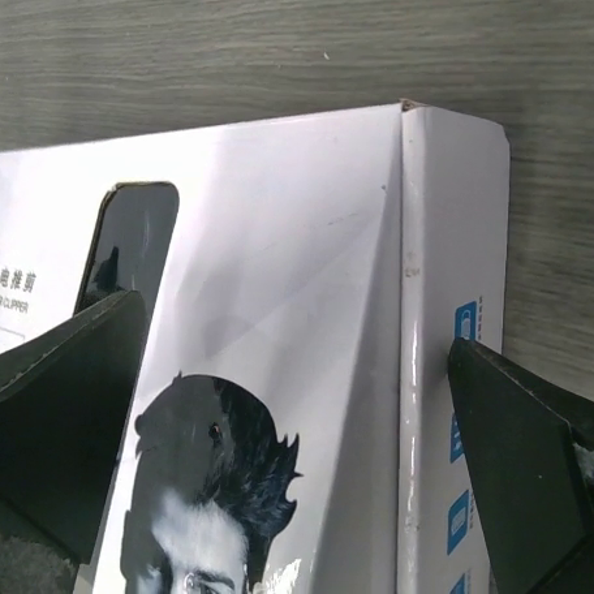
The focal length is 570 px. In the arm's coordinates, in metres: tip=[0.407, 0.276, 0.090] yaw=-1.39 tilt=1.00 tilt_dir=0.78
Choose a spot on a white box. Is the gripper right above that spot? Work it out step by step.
White box: at (332, 271)
Going straight down, the gripper lands at: (288, 346)
Error right in the image ≈ 0.016 m
Error up in the image ≈ 0.021 m
Image right, in the arm's axes = (cos(yaw), sin(yaw)) = (cos(-1.39), sin(-1.39)) = (0.180, -0.984)
Image up, in the arm's axes = (-sin(yaw), cos(yaw)) = (0.984, 0.180)
Move = error right × image right + error up × image up = 0.016 × (0.180, -0.984) + 0.021 × (0.984, 0.180) = (0.024, -0.012) m
Target = tip + move = (0.407, 0.276) + (0.024, -0.012) = (0.431, 0.264) m
Length of the move = √(0.024² + (-0.012)²) = 0.027 m
Lined up (within 0.02 m)? 0.027 ≥ 0.02, so no
